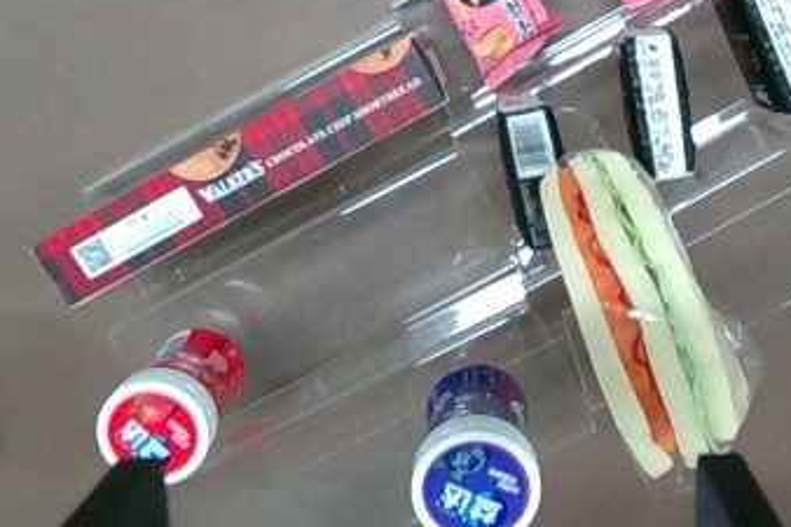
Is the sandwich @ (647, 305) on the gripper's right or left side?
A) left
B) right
B) right
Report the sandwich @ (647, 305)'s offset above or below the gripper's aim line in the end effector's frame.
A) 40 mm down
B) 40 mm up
A) 40 mm down
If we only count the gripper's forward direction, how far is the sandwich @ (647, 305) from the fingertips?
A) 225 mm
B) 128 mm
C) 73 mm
A) 225 mm
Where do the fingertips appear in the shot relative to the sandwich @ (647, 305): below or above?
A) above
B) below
B) below
